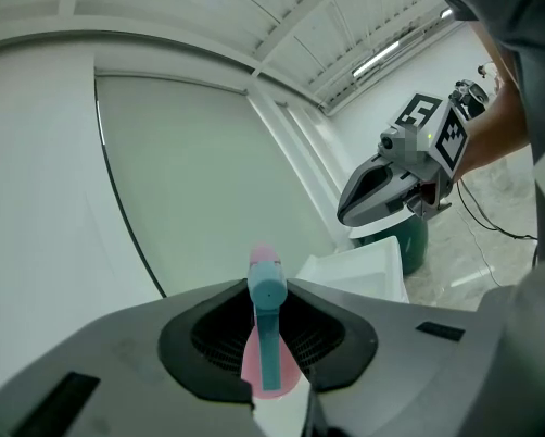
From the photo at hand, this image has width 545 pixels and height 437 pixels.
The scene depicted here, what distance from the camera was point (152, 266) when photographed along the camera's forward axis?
0.569 metres

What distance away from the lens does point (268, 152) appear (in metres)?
1.509

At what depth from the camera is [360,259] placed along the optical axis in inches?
30.28

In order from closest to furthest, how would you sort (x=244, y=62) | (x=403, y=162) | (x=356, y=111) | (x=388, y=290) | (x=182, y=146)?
(x=403, y=162) < (x=388, y=290) < (x=182, y=146) < (x=244, y=62) < (x=356, y=111)

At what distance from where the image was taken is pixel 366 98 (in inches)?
129.46

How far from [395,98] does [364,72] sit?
1.013m

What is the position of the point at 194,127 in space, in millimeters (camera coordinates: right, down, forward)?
(-540, -631, 964)

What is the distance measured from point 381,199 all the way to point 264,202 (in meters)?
1.054

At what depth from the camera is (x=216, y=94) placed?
49.59 inches

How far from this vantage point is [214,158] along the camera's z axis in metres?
1.010

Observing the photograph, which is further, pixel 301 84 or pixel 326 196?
pixel 301 84

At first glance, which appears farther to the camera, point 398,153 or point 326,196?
point 326,196

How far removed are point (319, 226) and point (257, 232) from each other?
2.850ft

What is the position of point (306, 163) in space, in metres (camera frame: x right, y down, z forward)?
(0.368, -0.574, 1.658)

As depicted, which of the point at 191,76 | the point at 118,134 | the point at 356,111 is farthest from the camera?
the point at 356,111

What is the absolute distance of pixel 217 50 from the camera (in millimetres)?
994

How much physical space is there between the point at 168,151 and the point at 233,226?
58.5cm

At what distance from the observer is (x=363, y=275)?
670 mm

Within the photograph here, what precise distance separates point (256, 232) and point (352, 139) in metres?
4.123

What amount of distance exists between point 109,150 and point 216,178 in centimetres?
62.2

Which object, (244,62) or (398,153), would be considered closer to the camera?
(398,153)

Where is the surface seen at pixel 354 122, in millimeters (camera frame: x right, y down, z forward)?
(2190, -2448, 3643)

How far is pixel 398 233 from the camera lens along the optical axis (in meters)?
1.196
